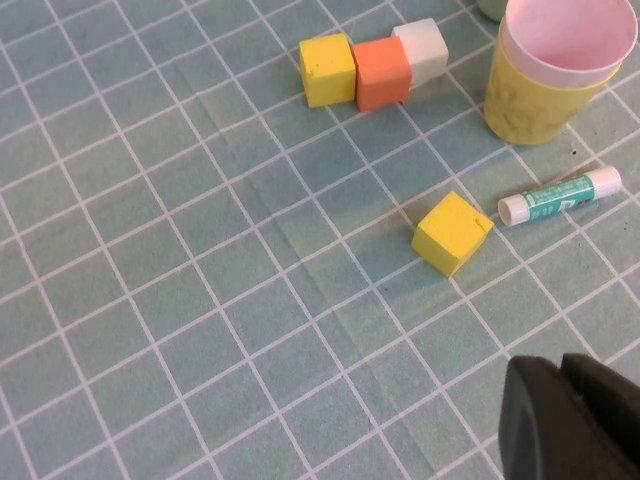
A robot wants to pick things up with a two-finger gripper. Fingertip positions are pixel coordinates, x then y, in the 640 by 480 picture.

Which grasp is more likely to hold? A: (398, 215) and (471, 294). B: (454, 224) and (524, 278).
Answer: A

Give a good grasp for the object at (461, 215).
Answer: [[415, 214], [481, 269]]

